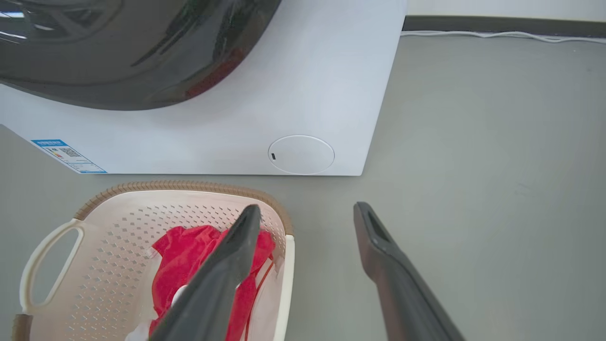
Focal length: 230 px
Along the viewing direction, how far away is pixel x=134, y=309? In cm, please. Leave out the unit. 30.5
